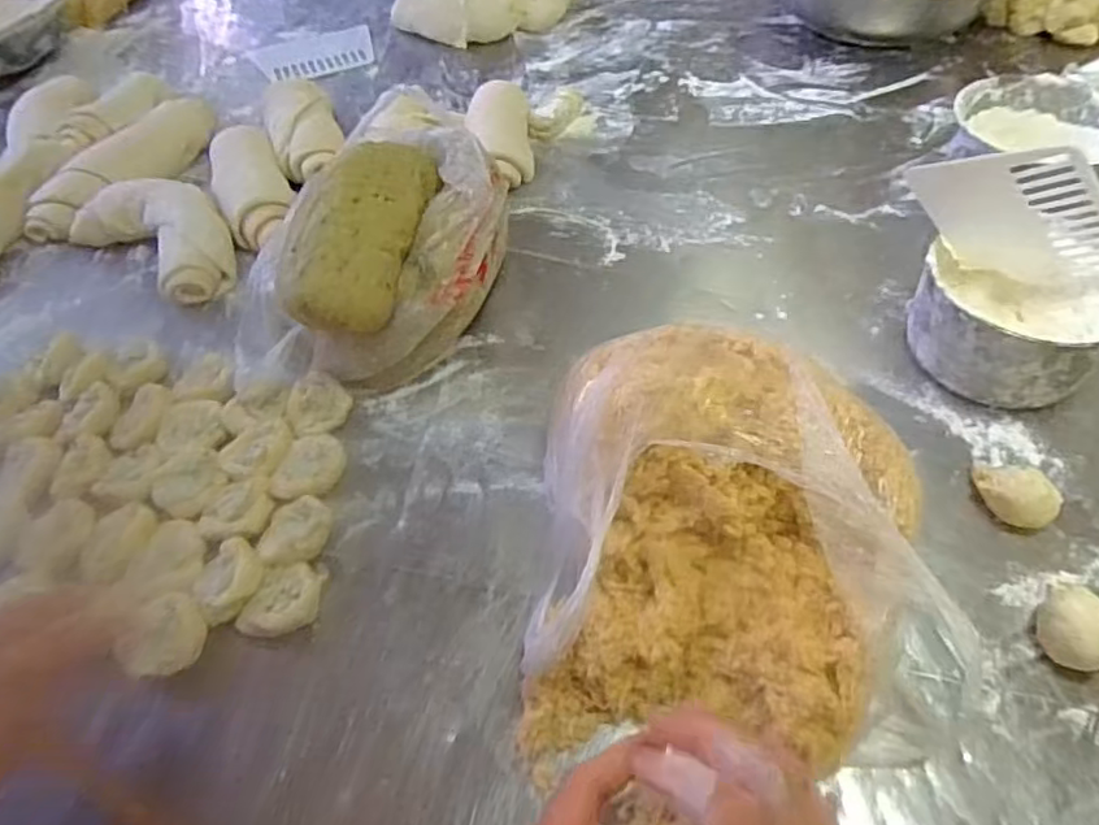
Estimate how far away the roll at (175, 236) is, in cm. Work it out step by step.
Edges: (91, 199), (236, 281)
True size ≈ 15.9 cm
Size in the image = √((236 − 91)² + (281 − 199)²) = 167 px
Focal length ≈ 730 px
Distance = focal length × true size / size in the image = 730 × 15.9 / 167 = 69.5 cm
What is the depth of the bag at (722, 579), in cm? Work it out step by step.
Edges: (522, 655), (981, 655)
True size ≈ 28.7 cm
Size in the image = 981 − 522 = 459 px
Distance = focal length × true size / size in the image = 730 × 28.7 / 459 = 45.6 cm
